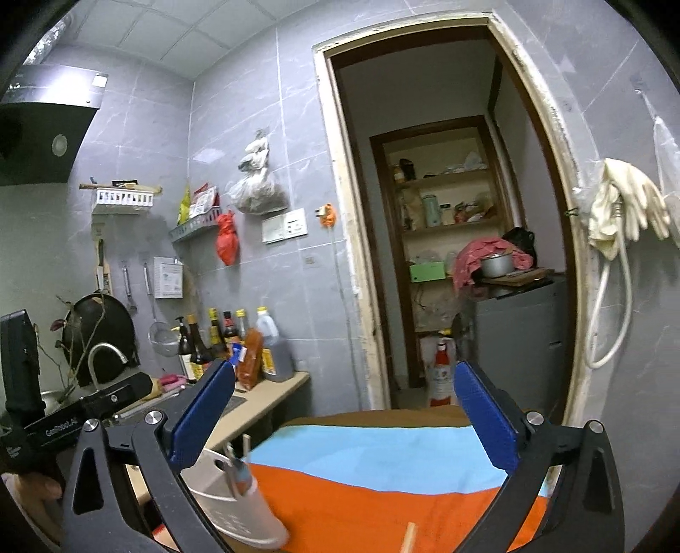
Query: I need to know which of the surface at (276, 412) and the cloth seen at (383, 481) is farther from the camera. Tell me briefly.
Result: Probably the surface at (276, 412).
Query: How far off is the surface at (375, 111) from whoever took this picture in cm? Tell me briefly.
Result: Estimated at 180.7 cm.
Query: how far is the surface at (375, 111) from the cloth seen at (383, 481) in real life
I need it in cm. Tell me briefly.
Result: Somewhere around 230.8 cm.
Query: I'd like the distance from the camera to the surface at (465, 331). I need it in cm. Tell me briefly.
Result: I'd say 131.9 cm.
